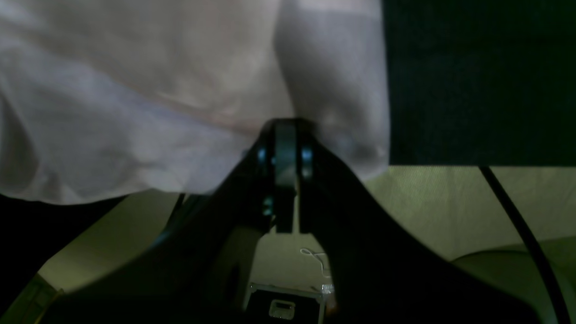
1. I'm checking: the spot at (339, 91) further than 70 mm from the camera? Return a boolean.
true
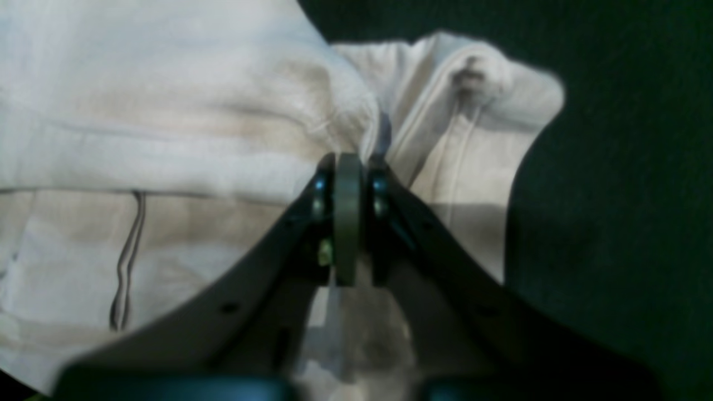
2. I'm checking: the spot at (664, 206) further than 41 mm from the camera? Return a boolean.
true
